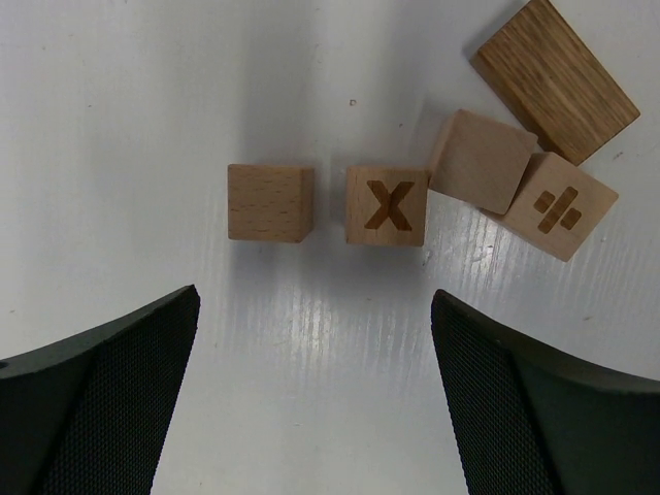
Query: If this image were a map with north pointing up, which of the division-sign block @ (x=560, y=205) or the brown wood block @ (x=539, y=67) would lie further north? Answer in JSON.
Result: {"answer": "the brown wood block"}
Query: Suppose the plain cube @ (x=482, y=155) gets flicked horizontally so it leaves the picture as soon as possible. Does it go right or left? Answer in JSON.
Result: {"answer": "right"}
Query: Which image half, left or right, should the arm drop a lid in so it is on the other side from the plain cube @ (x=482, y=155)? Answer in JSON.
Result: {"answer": "left"}
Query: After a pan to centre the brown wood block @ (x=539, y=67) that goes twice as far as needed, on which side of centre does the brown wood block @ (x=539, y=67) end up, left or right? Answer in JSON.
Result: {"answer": "left"}
